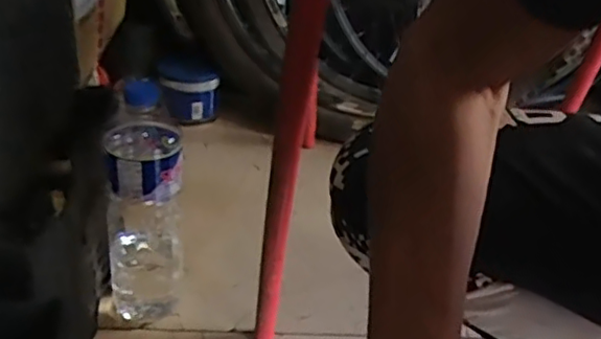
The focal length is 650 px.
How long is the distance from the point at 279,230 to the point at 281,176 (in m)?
0.056

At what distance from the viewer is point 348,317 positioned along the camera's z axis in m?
0.763

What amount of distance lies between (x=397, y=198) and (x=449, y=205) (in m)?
0.032

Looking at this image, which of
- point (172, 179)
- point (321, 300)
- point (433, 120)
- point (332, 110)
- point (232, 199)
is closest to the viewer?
point (433, 120)

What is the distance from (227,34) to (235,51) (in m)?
0.035

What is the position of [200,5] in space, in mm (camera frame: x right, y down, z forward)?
(-180, -293, 1169)

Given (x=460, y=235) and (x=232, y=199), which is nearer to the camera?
(x=460, y=235)

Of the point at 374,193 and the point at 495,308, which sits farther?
the point at 495,308

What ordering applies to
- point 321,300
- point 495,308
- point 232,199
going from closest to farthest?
point 495,308 < point 321,300 < point 232,199

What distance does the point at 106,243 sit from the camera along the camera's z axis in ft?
2.391

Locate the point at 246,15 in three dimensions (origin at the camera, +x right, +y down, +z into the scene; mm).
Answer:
(-92, -261, 1105)

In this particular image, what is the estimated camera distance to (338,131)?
3.590 ft

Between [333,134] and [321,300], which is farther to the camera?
[333,134]

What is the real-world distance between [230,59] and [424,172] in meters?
0.858

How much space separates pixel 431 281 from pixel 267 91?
2.902 feet

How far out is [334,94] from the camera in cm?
108.0

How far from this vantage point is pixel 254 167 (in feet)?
3.387

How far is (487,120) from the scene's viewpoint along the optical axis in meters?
0.408

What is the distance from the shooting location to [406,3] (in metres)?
1.149

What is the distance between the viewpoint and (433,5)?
39.9cm

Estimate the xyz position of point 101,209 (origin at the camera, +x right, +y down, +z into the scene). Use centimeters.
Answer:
(-21.4, 4.3, 70.4)

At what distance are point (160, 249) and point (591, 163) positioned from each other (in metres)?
0.483

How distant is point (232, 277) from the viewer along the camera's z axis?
0.813 meters
